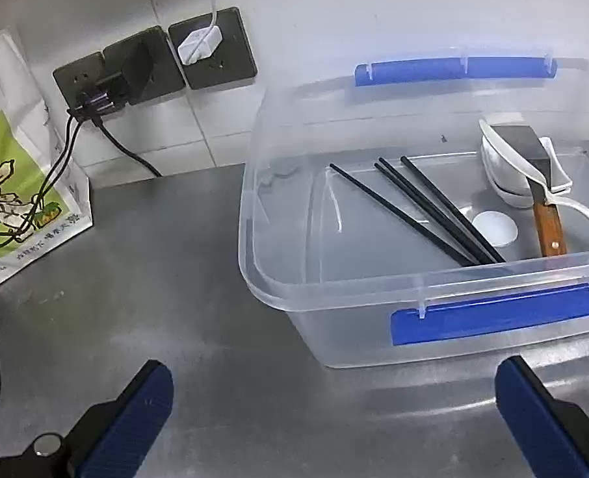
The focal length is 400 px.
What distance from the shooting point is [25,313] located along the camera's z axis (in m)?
0.441

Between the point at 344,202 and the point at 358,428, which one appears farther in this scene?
the point at 344,202

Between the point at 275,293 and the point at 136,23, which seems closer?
the point at 275,293

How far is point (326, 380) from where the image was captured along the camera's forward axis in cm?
31.2

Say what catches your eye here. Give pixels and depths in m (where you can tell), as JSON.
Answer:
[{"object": "small white dish", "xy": [495, 227], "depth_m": 0.381}, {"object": "clear plastic bin", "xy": [269, 284]}, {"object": "wooden-handled scraper", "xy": [545, 213], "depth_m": 0.323}]

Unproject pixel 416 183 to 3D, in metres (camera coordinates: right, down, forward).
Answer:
(0.141, -0.066, 0.449)

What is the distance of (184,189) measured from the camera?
0.523 metres

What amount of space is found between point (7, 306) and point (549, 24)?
0.766 metres

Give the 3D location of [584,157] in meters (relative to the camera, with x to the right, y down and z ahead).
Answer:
(0.366, -0.111, 0.407)

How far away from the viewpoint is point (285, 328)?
13.89 inches

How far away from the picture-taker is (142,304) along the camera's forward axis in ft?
1.332

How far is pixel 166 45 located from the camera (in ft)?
1.289

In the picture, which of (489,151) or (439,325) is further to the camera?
(489,151)

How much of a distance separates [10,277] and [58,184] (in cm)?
17.9

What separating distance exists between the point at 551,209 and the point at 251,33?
1.150 ft

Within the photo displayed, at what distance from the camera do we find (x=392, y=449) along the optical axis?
0.862 feet

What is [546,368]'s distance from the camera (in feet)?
0.885

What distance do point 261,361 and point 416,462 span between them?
155 millimetres
